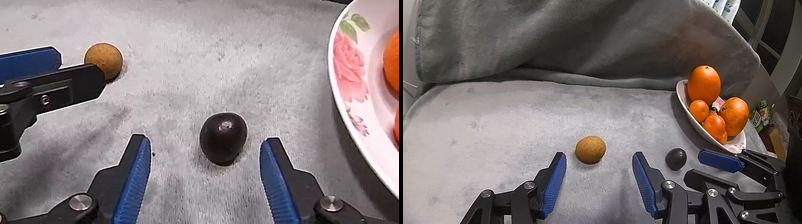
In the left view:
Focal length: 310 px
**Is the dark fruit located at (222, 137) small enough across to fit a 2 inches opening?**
Yes

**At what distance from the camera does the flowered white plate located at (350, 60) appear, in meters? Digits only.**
0.147

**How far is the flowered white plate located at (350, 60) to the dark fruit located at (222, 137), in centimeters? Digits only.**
7.6

